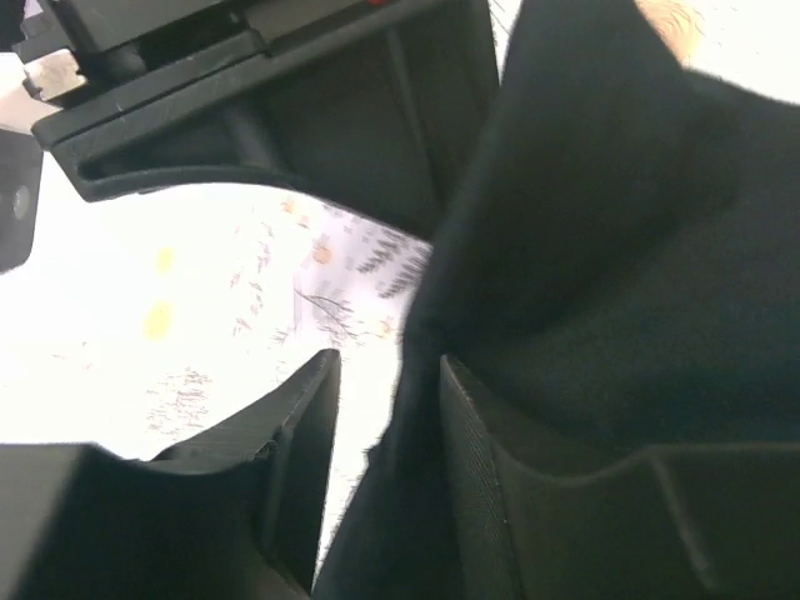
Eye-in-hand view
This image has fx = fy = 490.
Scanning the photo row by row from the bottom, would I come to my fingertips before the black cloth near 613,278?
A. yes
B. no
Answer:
A
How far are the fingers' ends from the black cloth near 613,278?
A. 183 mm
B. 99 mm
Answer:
B
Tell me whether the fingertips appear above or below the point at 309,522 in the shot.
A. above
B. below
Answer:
A
